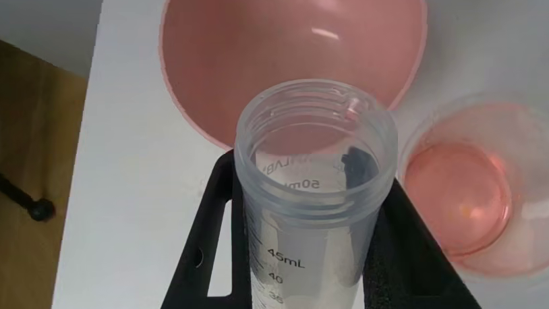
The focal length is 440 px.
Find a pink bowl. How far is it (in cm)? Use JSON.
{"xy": [241, 25], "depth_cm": 30.4}
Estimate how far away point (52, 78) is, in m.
1.352
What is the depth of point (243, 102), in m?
0.302
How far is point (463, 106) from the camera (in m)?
0.287
